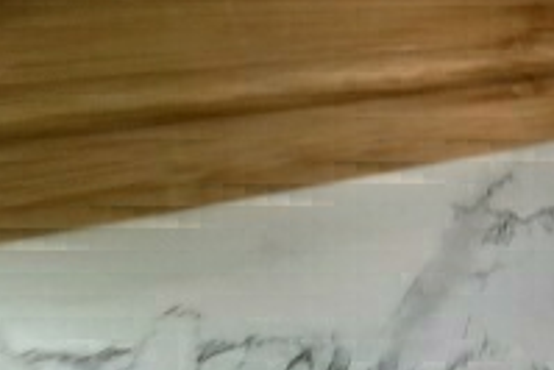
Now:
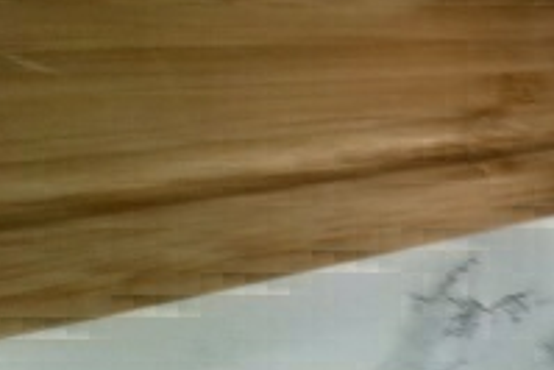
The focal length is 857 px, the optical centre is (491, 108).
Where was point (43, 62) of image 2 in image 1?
out of view
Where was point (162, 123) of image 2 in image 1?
[225, 45]
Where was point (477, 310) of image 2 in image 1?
[513, 220]
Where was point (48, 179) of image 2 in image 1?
[129, 92]
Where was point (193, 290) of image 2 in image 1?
[255, 191]
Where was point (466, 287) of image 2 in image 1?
[503, 200]
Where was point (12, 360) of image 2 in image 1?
[102, 250]
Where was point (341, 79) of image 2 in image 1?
[382, 6]
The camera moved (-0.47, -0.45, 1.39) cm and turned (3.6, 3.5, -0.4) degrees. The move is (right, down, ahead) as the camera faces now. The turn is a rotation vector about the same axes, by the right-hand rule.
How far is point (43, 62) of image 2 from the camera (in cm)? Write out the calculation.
Same point in image 1: out of view, so can't triangulate
Estimated depth ≈ 12.7 cm
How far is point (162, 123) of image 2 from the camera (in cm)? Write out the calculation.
Same point in image 1: (225, 45)
Lens distortion: small
Without the rotation = (225, 45) rotated by (-3.6, -3.5, 0.4) degrees = (168, 96)
Shift in y = 96 − 123 = -27 px
Pixels from centre = 96 − 108 = -12 px
Depth = (focal length × move down − pixels from centre × move ahead) ÷ shift = (857 × (-0.45) − (-12) × 1.39) ÷ (-27) = (-385.65 − (-16.68)) ÷ (-27) = -368.97 ÷ (-27) = 13.7 cm
